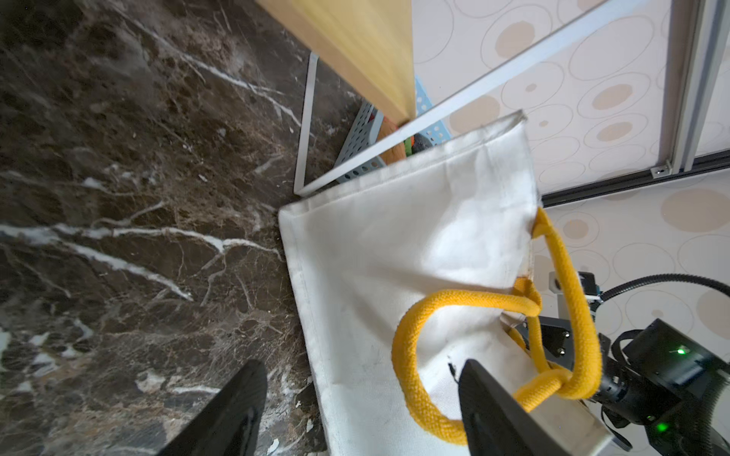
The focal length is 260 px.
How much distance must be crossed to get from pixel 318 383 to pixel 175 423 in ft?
0.371

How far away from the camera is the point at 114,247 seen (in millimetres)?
179

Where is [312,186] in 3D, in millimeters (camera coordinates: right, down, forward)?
(-53, -43, 279)

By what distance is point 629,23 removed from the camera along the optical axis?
0.397m

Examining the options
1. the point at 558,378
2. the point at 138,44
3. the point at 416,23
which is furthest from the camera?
the point at 416,23

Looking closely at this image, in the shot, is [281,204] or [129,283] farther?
[281,204]

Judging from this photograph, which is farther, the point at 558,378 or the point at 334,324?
the point at 334,324

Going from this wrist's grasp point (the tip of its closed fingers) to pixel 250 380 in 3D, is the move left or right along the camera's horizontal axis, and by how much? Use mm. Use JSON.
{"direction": "left", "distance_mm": 34}

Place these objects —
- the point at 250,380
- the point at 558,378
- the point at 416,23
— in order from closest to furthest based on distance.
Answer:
the point at 250,380 < the point at 558,378 < the point at 416,23

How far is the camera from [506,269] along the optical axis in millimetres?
206

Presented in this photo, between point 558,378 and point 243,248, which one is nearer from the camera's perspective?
point 558,378

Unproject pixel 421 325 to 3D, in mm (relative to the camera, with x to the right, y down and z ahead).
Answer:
(38, 58, 163)

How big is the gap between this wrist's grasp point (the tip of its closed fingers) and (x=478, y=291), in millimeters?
131

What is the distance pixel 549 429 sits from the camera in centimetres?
18.5

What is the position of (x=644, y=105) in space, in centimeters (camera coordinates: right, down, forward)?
(57.1, -23.2, 51.3)

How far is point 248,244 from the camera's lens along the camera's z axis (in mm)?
248

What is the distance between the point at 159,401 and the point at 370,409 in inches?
6.37

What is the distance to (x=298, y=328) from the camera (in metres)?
0.270

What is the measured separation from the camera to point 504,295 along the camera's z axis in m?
0.196

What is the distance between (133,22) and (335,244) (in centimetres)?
24.3

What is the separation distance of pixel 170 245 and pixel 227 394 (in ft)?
0.577

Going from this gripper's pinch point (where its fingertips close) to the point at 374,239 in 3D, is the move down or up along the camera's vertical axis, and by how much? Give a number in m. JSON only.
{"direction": "up", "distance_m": 0.042}

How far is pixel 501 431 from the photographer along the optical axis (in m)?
0.068

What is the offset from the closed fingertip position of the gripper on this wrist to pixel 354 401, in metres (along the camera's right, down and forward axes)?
(-0.006, 0.097, 0.138)

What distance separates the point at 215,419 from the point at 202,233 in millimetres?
190

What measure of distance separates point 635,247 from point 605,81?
43.6 centimetres

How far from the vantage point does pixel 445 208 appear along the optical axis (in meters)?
0.198
